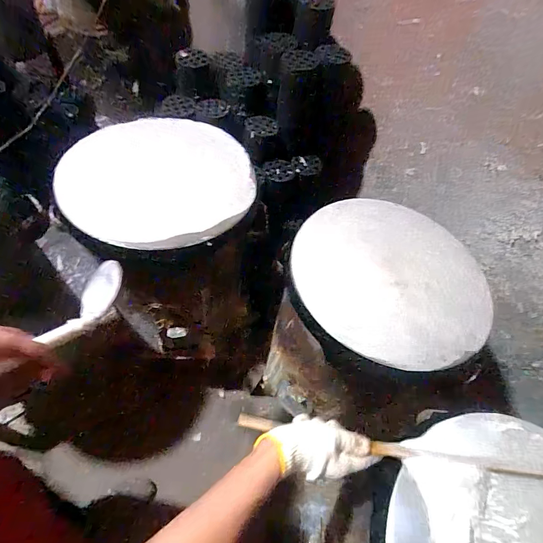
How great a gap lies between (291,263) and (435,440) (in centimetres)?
35.2

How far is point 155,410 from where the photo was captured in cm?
107.2

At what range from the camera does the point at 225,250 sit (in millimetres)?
794

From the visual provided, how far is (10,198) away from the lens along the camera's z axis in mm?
688

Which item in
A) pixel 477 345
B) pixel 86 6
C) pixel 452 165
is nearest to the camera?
pixel 477 345

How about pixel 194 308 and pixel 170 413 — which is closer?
pixel 194 308

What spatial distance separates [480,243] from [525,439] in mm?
683

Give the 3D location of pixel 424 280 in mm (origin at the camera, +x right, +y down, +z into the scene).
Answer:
(277, 16, 612)

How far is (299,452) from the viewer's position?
1.307 feet

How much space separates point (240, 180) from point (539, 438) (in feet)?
2.27

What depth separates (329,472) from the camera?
1.342ft

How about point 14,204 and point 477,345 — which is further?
point 14,204

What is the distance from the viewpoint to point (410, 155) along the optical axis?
3.507 ft

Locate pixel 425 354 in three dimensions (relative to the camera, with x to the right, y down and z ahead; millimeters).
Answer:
(246, 132, 541)

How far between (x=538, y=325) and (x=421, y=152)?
62.5 centimetres

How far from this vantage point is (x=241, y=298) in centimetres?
83.2

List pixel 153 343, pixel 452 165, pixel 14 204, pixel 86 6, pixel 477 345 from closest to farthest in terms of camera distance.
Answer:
pixel 477 345 < pixel 14 204 < pixel 153 343 < pixel 452 165 < pixel 86 6

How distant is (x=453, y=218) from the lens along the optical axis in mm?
1060

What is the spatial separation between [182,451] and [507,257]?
1193mm

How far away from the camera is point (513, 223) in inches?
37.01

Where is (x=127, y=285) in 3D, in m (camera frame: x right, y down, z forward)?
(-0.325, 0.032, 0.766)

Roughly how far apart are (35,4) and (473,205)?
6.471ft

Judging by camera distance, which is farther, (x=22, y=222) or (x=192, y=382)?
(x=192, y=382)
